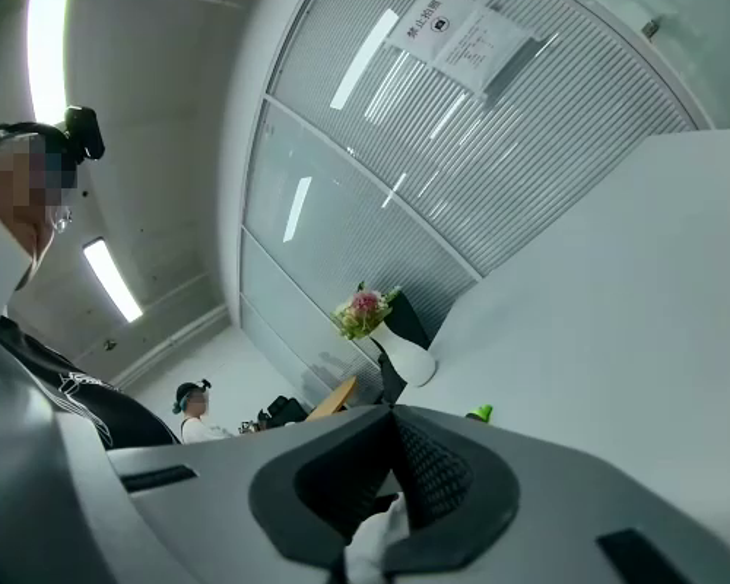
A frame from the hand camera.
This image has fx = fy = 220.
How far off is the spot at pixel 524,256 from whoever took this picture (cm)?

Maybe 64.5 cm.

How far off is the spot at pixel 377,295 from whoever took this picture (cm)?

Maybe 59.1 cm.

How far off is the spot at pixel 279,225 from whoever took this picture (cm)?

Maybe 161.7 cm.

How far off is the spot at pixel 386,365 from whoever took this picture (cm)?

Maybe 116.5 cm.

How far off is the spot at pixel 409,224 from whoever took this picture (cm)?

Maybe 100.8 cm.

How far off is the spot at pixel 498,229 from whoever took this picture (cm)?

Maybe 77.3 cm.

